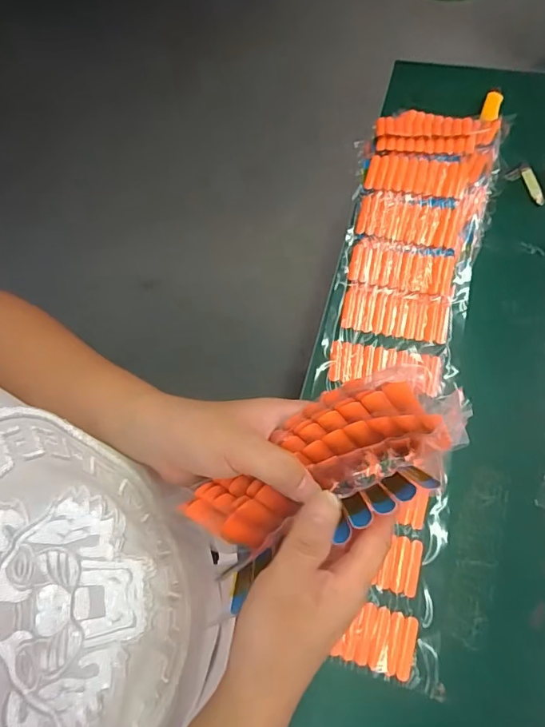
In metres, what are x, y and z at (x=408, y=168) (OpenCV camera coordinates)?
(0.222, -0.318, 0.764)

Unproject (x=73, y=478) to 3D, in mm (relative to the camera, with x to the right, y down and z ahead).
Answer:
(-112, 65, 266)

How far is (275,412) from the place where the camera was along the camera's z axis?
317 mm

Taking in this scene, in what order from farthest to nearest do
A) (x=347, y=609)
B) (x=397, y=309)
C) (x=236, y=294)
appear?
(x=236, y=294), (x=397, y=309), (x=347, y=609)

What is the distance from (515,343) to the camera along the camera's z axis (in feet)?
2.212

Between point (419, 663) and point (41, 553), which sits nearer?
point (41, 553)

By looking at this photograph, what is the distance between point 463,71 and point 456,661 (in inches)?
40.60

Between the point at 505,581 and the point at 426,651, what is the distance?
0.122 metres

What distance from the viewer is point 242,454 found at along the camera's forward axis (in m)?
0.284

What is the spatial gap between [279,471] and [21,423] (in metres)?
0.146

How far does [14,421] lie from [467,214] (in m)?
0.706

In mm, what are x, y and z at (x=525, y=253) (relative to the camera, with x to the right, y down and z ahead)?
(403, -175, 748)

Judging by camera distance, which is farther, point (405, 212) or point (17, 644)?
point (405, 212)

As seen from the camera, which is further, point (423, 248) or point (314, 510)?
point (423, 248)

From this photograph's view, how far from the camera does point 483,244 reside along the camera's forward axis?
0.746 metres

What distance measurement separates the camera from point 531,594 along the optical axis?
21.07 inches

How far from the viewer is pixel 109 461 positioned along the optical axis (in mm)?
311

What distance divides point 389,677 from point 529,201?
2.429 ft

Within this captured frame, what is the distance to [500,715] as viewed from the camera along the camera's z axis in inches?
18.98

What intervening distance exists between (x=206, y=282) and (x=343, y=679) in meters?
1.710

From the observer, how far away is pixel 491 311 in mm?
701

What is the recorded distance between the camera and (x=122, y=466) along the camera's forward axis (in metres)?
0.318

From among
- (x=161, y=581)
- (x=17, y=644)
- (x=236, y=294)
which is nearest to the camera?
(x=17, y=644)
